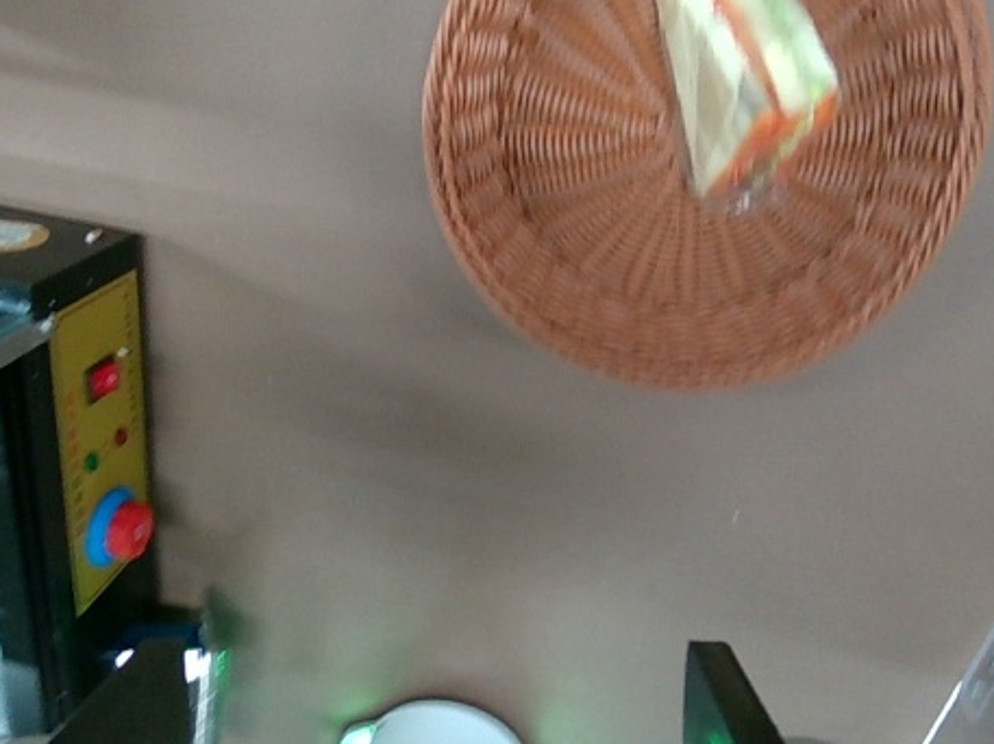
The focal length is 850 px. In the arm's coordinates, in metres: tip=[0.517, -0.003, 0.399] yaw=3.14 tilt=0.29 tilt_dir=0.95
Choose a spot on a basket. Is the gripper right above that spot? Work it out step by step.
Basket: pixel (575, 220)
Going straight down, the gripper lands at: (589, 222)
Error right in the image ~ -0.009 m
Error up in the image ~ 0.001 m
Image right, in the arm's axes = (cos(yaw), sin(yaw)) = (cos(3.14), sin(3.14)) = (-1.000, 0.002)
Image up, in the arm's axes = (-sin(yaw), cos(yaw)) = (-0.002, -1.000)
Move = error right * image right + error up * image up = -0.009 * (-1.000, 0.002) + 0.001 * (-0.002, -1.000) = (0.009, -0.001) m
Target = tip + move = (0.517, -0.003) + (0.009, -0.001) = (0.526, -0.004) m
Length of the move = sqrt(0.009**2 + (-0.001)**2) = 0.009 m
Lined up (within 0.02 m)? 0.009 < 0.02, so yes
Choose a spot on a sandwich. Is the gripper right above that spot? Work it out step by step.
Sandwich: pixel (753, 72)
Going straight down, the gripper lands at: (589, 222)
Error right in the image ~ 0.078 m
Error up in the image ~ 0.091 m
Image right, in the arm's axes = (cos(yaw), sin(yaw)) = (cos(3.14), sin(3.14)) = (-1.000, 0.002)
Image up, in the arm's axes = (-sin(yaw), cos(yaw)) = (-0.002, -1.000)
Move = error right * image right + error up * image up = 0.078 * (-1.000, 0.002) + 0.091 * (-0.002, -1.000) = (-0.078, -0.091) m
Target = tip + move = (0.517, -0.003) + (-0.078, -0.091) = (0.439, -0.094) m
Length of the move = sqrt((-0.078)**2 + (-0.091)**2) = 0.120 m
Lined up (within 0.02 m)? 0.120 >= 0.02, so no
